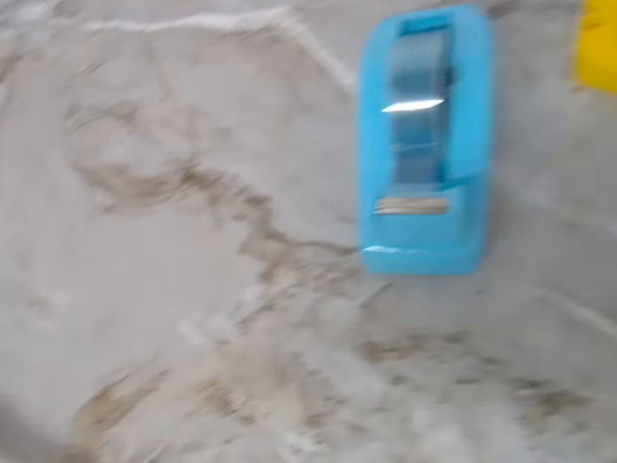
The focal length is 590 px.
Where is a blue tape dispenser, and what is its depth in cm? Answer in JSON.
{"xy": [426, 77], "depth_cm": 22.6}
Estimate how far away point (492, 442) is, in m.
0.224
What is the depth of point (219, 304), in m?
0.288
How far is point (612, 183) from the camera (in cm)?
23.7
